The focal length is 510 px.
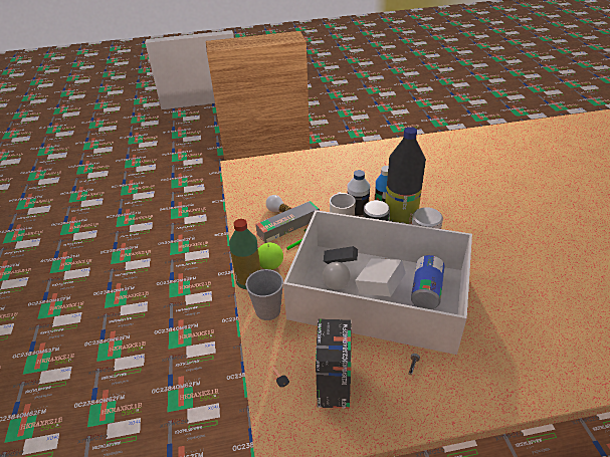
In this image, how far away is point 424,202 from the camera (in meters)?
1.479

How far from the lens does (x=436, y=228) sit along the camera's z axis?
120.8 cm

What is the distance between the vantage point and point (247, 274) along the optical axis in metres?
1.209

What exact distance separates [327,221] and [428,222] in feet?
0.817

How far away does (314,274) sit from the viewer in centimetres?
126.9

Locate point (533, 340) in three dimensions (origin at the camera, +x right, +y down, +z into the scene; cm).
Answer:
(49.2, 24.3, 109.9)

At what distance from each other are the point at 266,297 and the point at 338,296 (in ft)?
0.512

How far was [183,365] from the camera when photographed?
7.003ft

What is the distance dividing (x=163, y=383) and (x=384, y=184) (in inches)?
51.07

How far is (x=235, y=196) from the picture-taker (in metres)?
1.534

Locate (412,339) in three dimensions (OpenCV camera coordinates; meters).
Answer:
(0.230, 0.239, 1.089)

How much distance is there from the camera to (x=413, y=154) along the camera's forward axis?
119.5 centimetres

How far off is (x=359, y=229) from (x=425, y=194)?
34.0 cm

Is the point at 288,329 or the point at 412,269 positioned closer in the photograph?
the point at 288,329

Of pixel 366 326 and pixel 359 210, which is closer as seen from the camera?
pixel 366 326

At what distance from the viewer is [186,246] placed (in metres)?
2.699

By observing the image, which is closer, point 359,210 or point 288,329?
point 288,329
